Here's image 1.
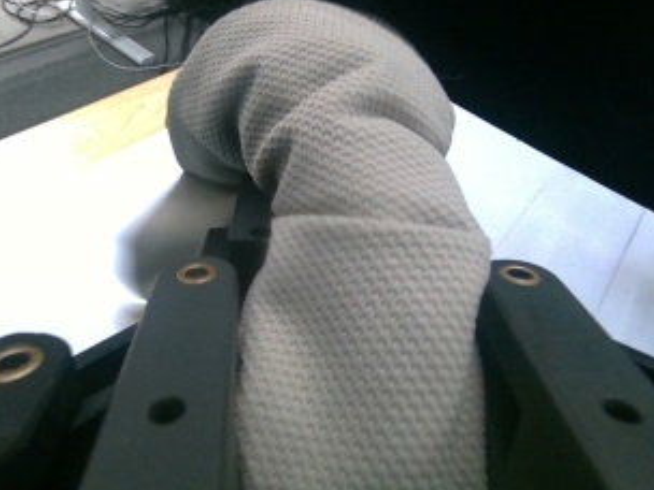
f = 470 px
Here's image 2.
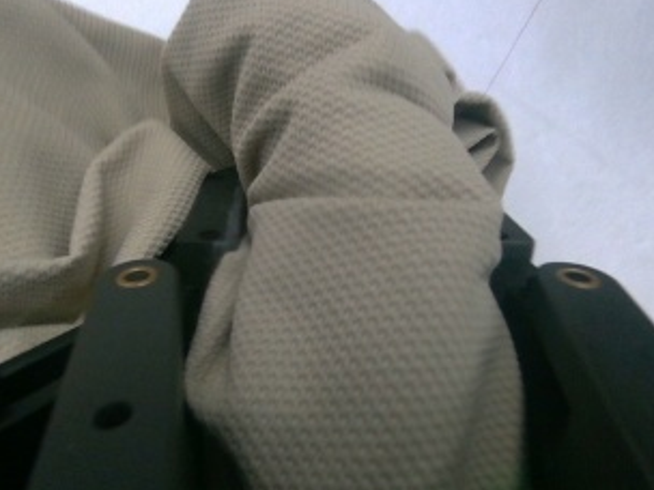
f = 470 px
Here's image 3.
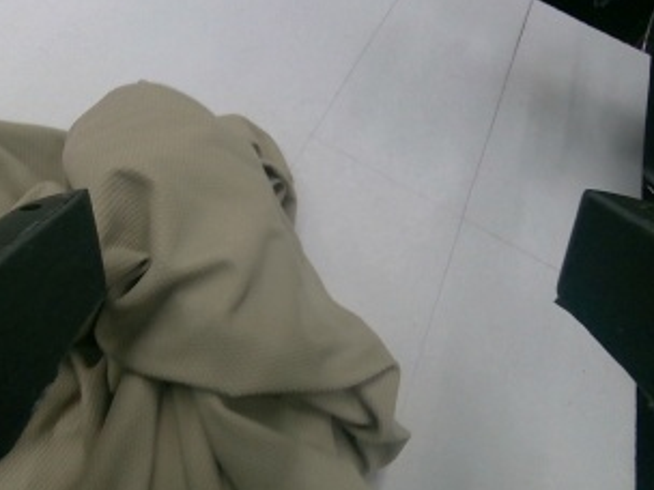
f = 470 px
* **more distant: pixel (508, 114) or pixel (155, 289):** Pixel (508, 114)
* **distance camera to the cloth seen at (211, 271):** 10.9 cm
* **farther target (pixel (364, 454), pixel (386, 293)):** Pixel (386, 293)
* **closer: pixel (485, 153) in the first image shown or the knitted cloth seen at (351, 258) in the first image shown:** The knitted cloth seen at (351, 258) in the first image shown
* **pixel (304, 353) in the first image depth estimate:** 7.4 cm
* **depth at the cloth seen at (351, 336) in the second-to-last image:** 6.1 cm
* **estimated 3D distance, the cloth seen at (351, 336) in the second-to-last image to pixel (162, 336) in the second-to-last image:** 2.5 cm
